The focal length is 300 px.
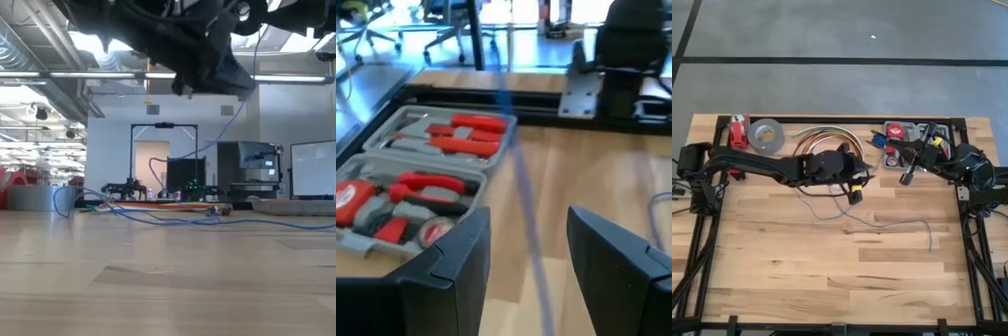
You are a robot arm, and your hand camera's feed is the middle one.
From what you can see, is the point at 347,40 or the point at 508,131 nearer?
the point at 508,131

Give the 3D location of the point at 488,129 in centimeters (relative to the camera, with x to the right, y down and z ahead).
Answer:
(-2.3, -5.7, 44.5)

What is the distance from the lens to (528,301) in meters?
0.273

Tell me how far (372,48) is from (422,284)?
3531 mm

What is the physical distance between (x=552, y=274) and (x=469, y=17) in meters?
1.941

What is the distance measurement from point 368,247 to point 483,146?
19.1 centimetres

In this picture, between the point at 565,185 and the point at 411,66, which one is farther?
the point at 411,66

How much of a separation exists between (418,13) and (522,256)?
10.062 ft

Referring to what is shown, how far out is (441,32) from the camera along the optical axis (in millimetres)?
2848

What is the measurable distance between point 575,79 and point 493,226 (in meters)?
0.314

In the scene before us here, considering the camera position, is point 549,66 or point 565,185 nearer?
point 565,185

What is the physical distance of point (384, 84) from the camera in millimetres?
2509

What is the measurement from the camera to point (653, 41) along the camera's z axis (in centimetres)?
35.7

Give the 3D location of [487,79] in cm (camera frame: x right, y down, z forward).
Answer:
(-3.2, -17.0, 58.4)

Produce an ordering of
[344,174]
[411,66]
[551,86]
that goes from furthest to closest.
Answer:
1. [411,66]
2. [551,86]
3. [344,174]

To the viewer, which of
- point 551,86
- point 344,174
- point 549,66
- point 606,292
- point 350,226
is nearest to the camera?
point 606,292

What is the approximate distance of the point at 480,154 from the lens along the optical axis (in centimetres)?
40.3

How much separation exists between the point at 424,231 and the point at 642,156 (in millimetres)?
293

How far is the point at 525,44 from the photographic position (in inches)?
112.65

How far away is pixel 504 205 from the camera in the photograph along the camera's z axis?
358 mm

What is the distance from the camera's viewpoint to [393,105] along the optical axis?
518 millimetres

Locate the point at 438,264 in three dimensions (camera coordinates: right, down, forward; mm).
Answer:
(-14, 20, 63)

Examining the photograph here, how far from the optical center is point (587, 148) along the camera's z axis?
42.3 centimetres
